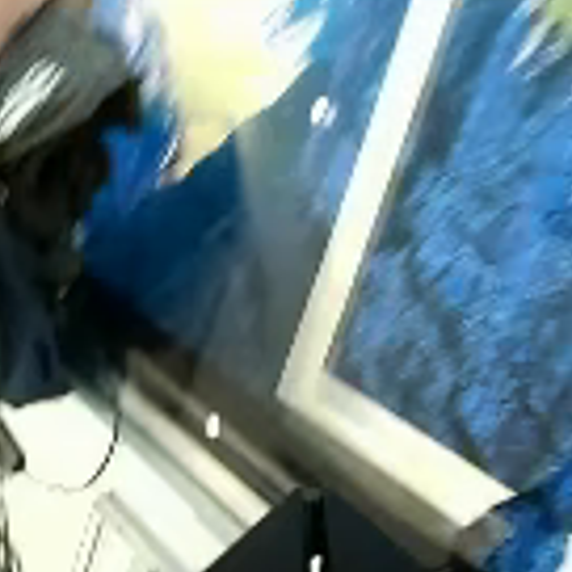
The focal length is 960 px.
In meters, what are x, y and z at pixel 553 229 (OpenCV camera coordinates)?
(0.156, -0.032, 0.591)

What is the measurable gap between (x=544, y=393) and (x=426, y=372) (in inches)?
3.36

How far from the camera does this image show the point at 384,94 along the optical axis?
0.695 meters

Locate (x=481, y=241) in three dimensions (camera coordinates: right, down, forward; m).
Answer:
(0.121, -0.027, 0.621)

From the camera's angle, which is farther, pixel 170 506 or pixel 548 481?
pixel 170 506

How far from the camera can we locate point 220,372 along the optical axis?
80.0 centimetres

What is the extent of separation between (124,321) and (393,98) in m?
0.357

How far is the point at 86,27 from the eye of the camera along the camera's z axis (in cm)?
91.6

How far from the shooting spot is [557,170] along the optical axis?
59.6 centimetres

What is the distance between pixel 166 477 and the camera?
0.844 meters

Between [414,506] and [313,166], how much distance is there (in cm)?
26.5

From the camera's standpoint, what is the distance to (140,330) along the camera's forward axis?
892 millimetres

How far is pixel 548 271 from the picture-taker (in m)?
0.587

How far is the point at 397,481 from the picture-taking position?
0.652 meters

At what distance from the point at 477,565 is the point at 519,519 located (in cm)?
4.4

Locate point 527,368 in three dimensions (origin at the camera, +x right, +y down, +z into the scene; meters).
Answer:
(0.144, 0.050, 0.590)

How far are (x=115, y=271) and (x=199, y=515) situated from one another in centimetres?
26.1

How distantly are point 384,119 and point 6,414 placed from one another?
0.600 meters

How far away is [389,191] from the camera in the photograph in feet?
2.239

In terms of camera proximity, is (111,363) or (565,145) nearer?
(565,145)
